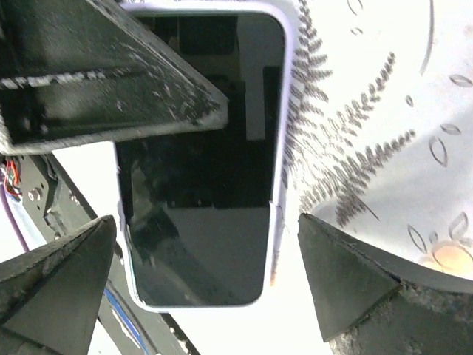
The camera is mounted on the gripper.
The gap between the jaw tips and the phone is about 2.1 cm.
